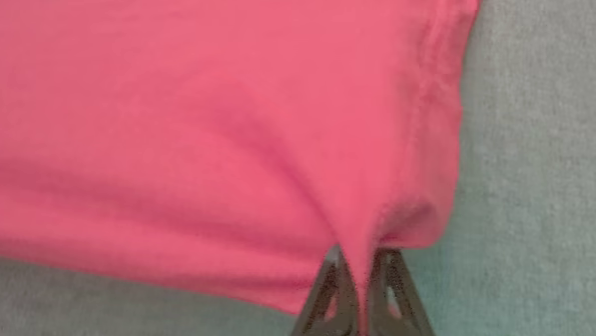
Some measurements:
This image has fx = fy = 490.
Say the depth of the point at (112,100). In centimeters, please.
16.6 cm
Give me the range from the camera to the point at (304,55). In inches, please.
6.6 in
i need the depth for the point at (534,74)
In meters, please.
0.184 m
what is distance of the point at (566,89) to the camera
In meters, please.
0.180 m
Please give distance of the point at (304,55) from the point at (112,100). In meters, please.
0.063 m
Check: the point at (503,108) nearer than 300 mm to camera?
yes
